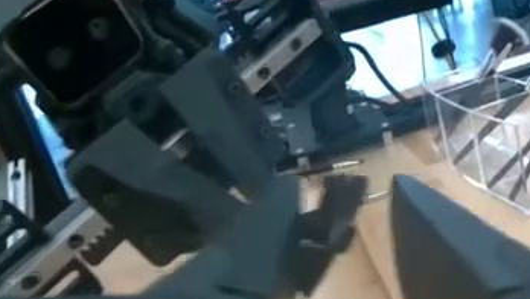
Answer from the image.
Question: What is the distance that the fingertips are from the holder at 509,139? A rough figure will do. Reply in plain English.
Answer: The separation between the fingertips and the holder at 509,139 measures 319 millimetres.

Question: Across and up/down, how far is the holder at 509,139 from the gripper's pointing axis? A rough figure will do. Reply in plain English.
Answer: The sideways and vertical offset from the gripper's axis to the holder at 509,139 is 152 millimetres right and 101 millimetres down.

